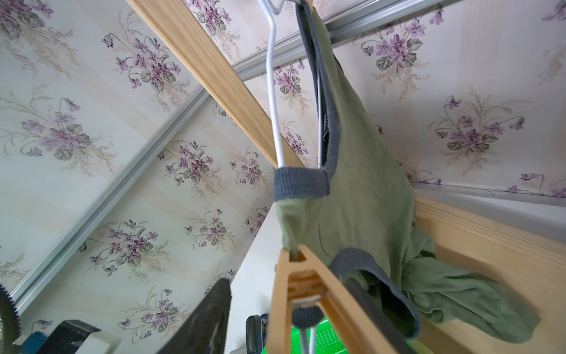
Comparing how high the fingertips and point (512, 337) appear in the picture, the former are higher.
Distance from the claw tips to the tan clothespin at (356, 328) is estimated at 1.8 inches.
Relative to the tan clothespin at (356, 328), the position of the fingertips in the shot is higher.
